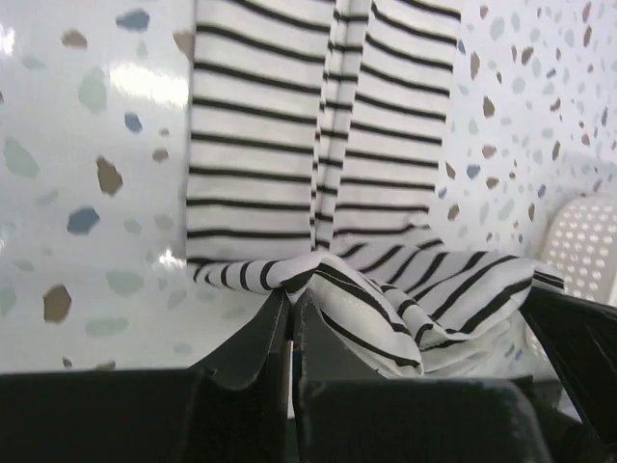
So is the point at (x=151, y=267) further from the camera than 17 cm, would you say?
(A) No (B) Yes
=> (B) Yes
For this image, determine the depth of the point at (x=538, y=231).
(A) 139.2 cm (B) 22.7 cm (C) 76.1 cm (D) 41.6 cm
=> (D) 41.6 cm
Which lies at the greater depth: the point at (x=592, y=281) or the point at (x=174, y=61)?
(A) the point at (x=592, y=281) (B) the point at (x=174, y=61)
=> (A) the point at (x=592, y=281)
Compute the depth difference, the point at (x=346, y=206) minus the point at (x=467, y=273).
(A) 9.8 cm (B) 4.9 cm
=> (B) 4.9 cm
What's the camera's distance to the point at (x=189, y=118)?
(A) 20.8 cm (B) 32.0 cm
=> (A) 20.8 cm
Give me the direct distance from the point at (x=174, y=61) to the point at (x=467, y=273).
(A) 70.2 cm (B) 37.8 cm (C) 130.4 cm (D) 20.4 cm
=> (D) 20.4 cm
